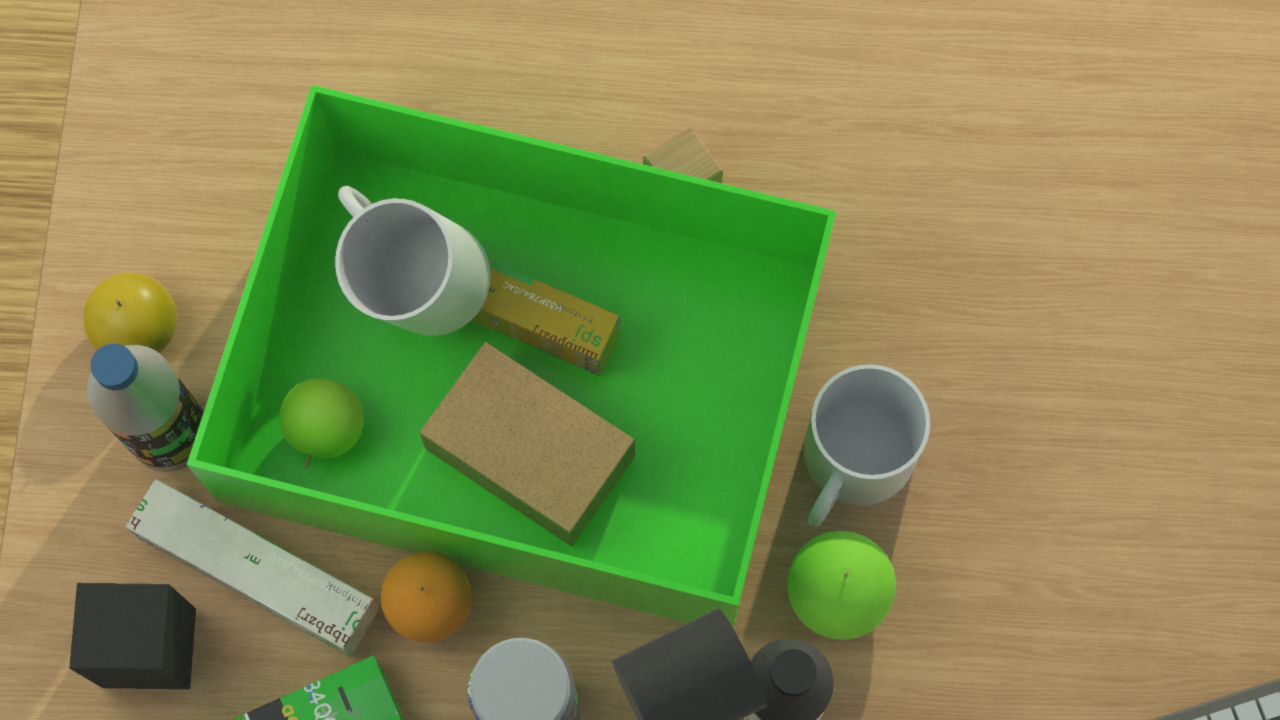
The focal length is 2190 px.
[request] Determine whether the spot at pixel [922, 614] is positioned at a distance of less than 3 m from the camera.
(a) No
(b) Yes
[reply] (b) Yes
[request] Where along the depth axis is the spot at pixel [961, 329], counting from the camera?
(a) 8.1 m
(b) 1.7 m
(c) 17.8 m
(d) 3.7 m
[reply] (b) 1.7 m
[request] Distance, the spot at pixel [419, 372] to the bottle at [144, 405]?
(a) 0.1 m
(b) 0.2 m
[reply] (b) 0.2 m
